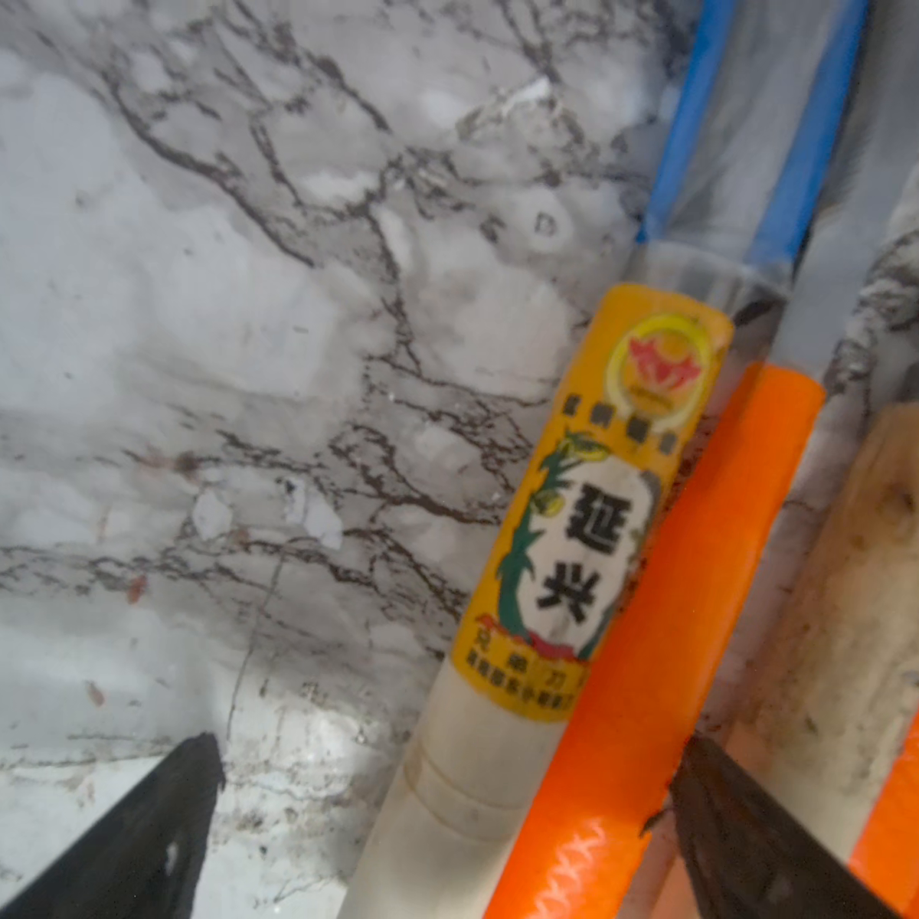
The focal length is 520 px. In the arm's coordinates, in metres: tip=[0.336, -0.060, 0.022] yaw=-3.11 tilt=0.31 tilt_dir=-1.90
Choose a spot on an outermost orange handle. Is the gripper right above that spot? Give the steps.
Outermost orange handle: pixel (582, 840)
Spot straight below the gripper: (434, 760)
Error right in the picture ≈ 0.026 m
Error up in the picture ≈ -0.012 m
Picture right, in the arm's axes = (cos(yaw), sin(yaw)) = (cos(-3.11), sin(-3.11)) = (-1.000, -0.032)
Picture up, in the arm's axes = (-sin(yaw), cos(yaw)) = (0.032, -1.000)
Move = error right × picture right + error up × picture up = 0.026 × (-1.000, -0.032) + (-0.012) × (0.032, -1.000) = (-0.026, 0.011) m
New position = tip + move = (0.336, -0.060) + (-0.026, 0.011) = (0.310, -0.049) m
Distance to move = √((-0.026)² + 0.011²) = 0.028 m
Lined up (within 0.02 m)? 0.028 ≥ 0.02, so no
